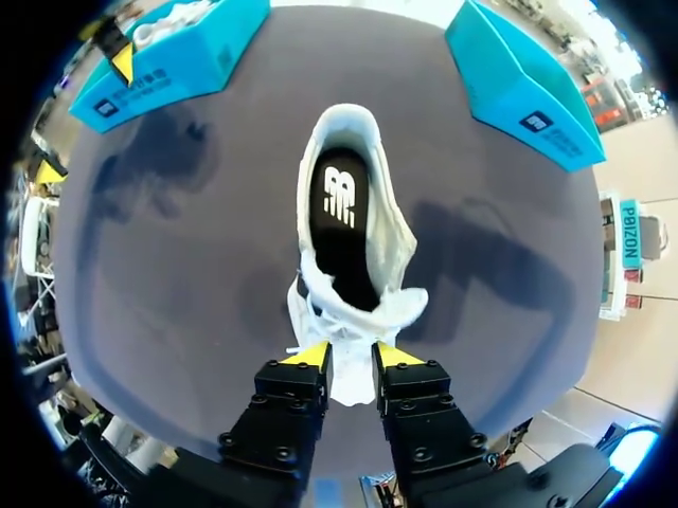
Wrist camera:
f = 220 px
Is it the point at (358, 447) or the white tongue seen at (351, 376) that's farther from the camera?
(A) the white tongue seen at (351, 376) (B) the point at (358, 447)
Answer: (B)
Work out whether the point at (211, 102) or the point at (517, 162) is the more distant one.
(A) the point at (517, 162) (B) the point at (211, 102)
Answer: (A)
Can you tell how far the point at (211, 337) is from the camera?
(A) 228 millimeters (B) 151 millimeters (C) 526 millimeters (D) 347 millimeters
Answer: (A)
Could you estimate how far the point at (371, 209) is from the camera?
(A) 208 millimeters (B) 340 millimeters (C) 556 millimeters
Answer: (A)
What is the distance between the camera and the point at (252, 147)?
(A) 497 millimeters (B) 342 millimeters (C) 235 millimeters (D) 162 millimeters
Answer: (C)
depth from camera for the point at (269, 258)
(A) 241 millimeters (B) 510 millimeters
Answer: (A)
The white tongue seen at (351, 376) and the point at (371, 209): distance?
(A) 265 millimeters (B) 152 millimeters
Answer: (B)
